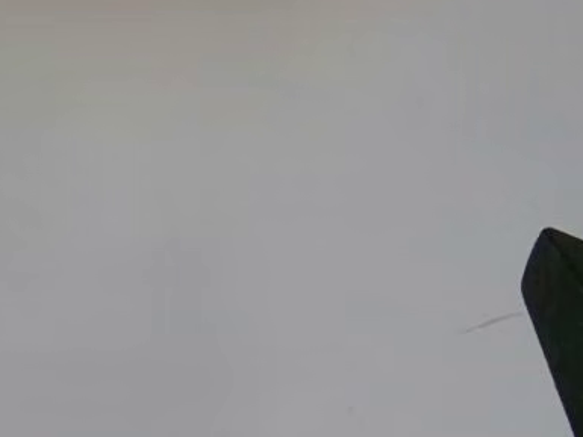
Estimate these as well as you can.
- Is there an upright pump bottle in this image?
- No
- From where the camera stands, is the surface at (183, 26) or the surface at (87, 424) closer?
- The surface at (87, 424)
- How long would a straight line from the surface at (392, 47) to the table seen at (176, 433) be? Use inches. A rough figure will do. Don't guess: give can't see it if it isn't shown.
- About 9 in
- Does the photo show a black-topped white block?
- No
